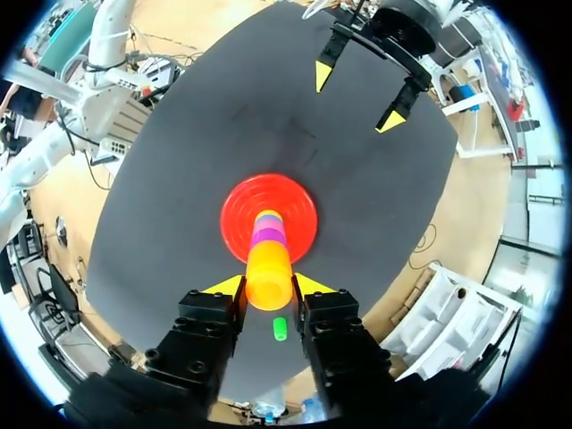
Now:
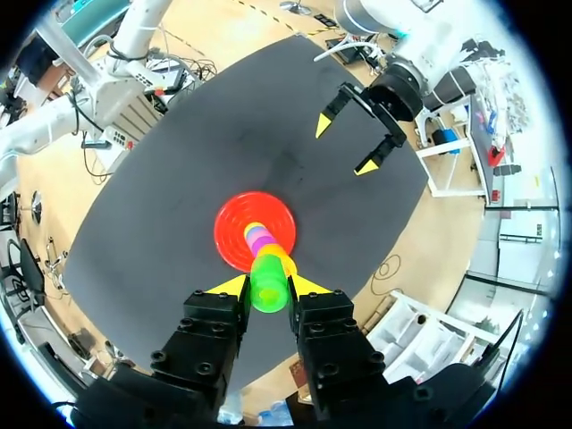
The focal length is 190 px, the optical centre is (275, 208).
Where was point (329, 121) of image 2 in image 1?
[329, 69]
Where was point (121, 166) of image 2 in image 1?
[120, 175]
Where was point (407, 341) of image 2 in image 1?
[447, 318]
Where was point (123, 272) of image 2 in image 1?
[140, 281]
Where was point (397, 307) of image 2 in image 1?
[436, 280]
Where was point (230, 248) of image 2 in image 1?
[242, 243]
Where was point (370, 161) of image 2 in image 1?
[393, 113]
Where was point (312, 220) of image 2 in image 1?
[335, 198]
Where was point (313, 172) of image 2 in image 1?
[327, 140]
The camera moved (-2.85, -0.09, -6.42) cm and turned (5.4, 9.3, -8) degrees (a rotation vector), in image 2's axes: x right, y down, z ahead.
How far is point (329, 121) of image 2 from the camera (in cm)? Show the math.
Same point in image 1: (329, 69)
Lens distortion: too large to triangulate
Depth ≈ 25.6 cm
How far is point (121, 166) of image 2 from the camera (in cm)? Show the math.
Same point in image 1: (120, 175)
Lens distortion: too large to triangulate
Depth ≈ 34.4 cm
